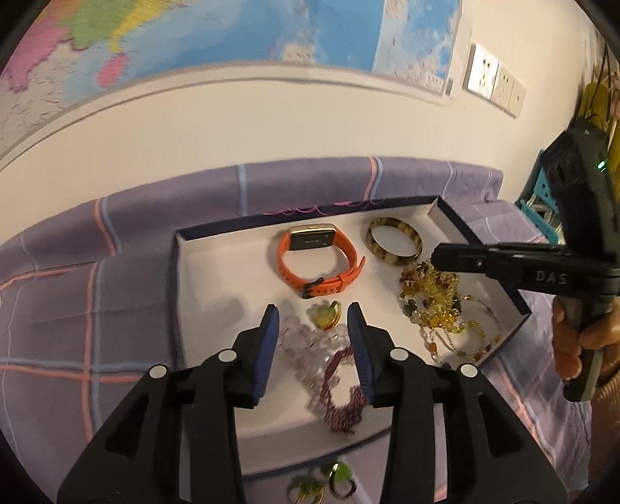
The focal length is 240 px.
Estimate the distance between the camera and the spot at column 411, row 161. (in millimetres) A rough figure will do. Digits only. 314
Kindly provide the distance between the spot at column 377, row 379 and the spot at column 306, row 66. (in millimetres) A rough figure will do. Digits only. 260
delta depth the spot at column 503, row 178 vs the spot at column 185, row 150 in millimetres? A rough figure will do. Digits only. 270
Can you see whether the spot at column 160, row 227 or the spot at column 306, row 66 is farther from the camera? spot at column 160, row 227
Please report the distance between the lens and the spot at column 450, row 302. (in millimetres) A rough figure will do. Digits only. 183
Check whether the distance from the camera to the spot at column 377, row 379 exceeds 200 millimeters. No.
